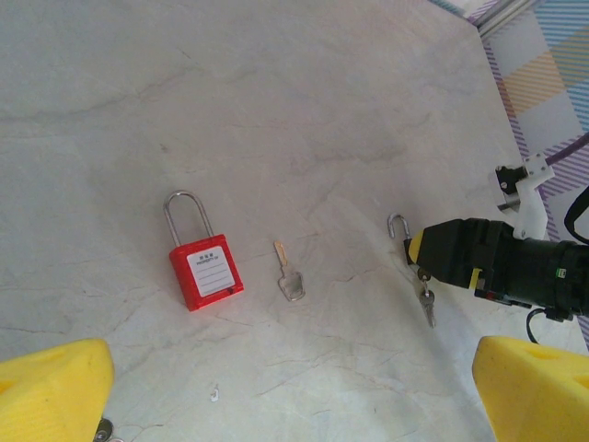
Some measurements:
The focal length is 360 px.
**To group a napkin with the red padlock, which side of the photo, left or right, should it be placed on? Format: JSON**
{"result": "left"}

**If a robot misplaced the key at column 426, row 298 onto the red padlock's location, which direction in the image fixes it, left or right? Format: JSON**
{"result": "right"}

**If the camera panned left, would the key at column 426, row 298's distance from the centre of the view grow? Format: JSON**
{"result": "yes"}

**If they were matching objects, which would take up more pixels in this wrist-camera shot, the red padlock or the key at column 426, row 298? Format: JSON**
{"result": "the red padlock"}

